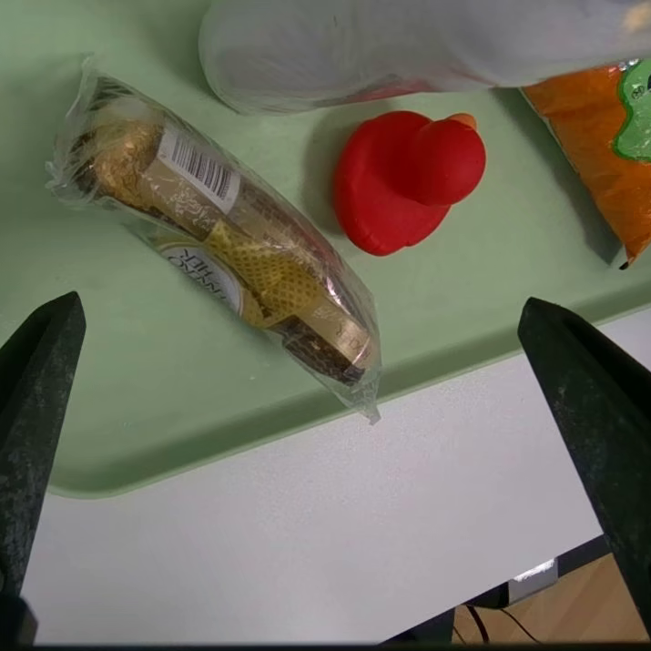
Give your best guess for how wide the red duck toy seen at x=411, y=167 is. Approx. 4.5 centimeters
